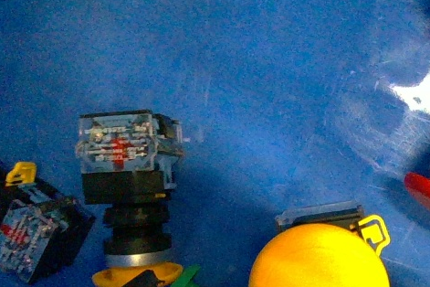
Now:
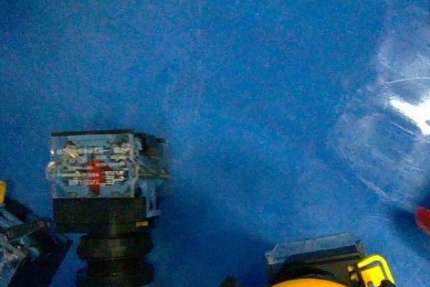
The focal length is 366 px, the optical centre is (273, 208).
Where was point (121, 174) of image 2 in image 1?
[142, 149]
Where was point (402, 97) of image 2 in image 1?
[391, 76]
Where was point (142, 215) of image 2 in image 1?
[161, 187]
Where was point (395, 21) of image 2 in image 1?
[384, 8]
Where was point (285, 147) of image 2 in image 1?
[287, 125]
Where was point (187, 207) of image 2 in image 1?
[199, 182]
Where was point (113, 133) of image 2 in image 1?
[134, 114]
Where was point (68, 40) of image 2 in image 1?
[88, 34]
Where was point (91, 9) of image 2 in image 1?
[109, 5]
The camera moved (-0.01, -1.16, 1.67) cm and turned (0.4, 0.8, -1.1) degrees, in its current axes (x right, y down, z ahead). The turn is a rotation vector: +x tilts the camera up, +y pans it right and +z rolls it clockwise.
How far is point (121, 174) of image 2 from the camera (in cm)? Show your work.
In image 1: (142, 149)
Lens distortion: small
Corrected for the turn = (142, 149) rotated by (-0.4, -0.8, 1.1) degrees = (137, 149)
Shift in y = 149 - 174 = -25 px
Pixels from centre = 149 - 208 = -59 px
Depth = (focal length · move down - pixels from centre · move ahead) / shift = (366 · (-1.16) - (-59) · 1.67) / (-25) = (-424.56 - (-98.53)) / (-25) = -326.03 / (-25) = 13.0 cm
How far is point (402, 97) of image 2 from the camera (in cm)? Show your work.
In image 1: (391, 76)
Lens distortion: small
Corrected for the turn = (391, 76) rotated by (-0.4, -0.8, 1.1) degrees = (388, 82)
Shift in y = 82 - 97 = -15 px
Pixels from centre = 82 - 208 = -126 px
Depth = (focal length · move down - pixels from centre · move ahead) / shift = (366 · (-1.16) - (-126) · 1.67) / (-15) = (-424.56 - (-210.42)) / (-15) = -214.14 / (-15) = 14.3 cm
